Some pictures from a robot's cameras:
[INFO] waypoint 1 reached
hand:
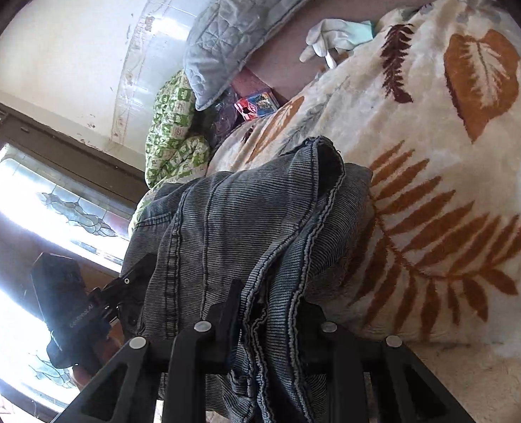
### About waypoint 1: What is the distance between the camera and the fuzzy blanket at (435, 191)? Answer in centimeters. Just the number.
11.1

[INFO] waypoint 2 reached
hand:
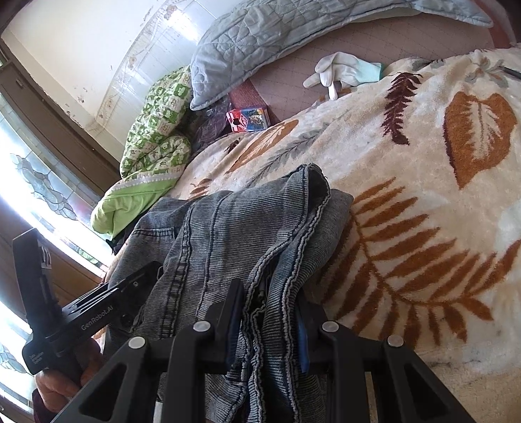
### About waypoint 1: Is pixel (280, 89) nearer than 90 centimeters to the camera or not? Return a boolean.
True

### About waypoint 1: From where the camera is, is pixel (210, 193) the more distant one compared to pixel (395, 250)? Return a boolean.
True

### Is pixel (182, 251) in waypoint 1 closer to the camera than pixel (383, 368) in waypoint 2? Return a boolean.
False

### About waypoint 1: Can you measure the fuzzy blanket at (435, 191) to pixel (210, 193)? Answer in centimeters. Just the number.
16.3

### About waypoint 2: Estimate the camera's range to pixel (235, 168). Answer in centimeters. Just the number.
42.1

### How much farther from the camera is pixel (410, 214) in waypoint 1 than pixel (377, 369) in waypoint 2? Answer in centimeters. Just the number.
6.7

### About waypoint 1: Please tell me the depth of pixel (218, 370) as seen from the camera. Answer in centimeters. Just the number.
5.9

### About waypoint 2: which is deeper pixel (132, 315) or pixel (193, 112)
pixel (193, 112)

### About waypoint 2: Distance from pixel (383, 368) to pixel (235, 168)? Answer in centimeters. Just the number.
40.5

